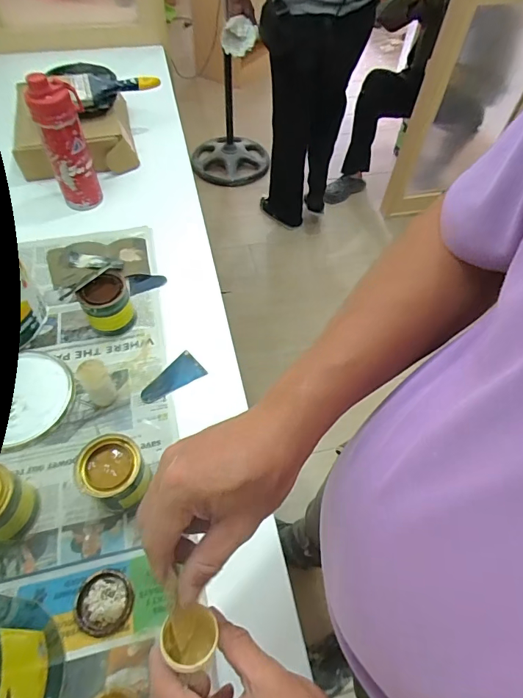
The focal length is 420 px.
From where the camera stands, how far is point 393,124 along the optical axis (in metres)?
2.02

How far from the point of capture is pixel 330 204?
6.252 feet

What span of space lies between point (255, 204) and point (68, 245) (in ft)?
4.50

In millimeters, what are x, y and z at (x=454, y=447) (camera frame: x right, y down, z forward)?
(99, 50, 214)

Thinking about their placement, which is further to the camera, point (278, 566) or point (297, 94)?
point (297, 94)

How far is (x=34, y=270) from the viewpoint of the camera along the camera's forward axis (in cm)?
69.4

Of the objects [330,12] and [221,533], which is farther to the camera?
[330,12]

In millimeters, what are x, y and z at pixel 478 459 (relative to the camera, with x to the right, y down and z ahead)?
(101, 52, 195)

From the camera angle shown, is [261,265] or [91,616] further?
[261,265]

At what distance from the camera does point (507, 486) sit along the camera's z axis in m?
0.18

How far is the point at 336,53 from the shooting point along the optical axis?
4.395 ft

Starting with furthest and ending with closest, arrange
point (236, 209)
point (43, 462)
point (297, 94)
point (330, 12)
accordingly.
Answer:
point (236, 209) > point (297, 94) > point (330, 12) > point (43, 462)

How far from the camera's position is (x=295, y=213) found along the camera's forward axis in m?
2.01

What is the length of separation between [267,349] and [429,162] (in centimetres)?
119.8

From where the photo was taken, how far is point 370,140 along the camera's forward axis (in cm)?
201.2

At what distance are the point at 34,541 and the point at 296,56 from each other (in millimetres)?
1416

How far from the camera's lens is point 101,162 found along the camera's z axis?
80.8 cm

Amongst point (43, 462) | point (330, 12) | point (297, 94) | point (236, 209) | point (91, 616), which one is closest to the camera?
point (91, 616)

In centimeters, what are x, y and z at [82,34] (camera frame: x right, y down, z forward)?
(-45.0, -79.0, 105.2)

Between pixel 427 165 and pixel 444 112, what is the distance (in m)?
0.23

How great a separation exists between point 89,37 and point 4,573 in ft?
3.96

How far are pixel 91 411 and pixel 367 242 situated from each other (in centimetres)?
155.1

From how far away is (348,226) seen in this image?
187.3cm
